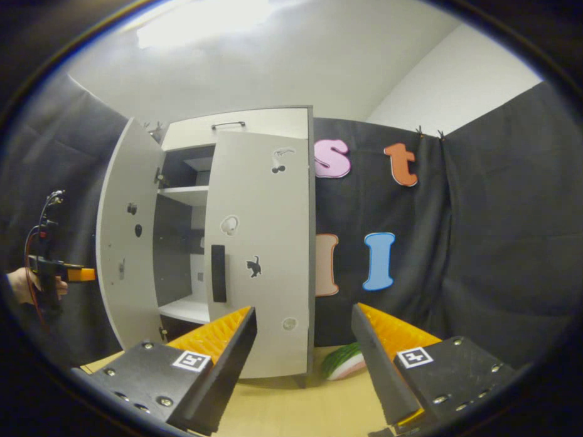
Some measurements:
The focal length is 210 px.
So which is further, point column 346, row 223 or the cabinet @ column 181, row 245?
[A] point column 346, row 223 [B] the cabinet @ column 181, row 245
A

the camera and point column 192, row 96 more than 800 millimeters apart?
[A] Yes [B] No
A

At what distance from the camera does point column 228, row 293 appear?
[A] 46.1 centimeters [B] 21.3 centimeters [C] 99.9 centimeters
A

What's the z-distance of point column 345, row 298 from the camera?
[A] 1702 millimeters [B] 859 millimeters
B

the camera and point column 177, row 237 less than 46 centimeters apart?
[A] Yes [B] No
B

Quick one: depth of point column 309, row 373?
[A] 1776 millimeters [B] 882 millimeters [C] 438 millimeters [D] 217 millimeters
C

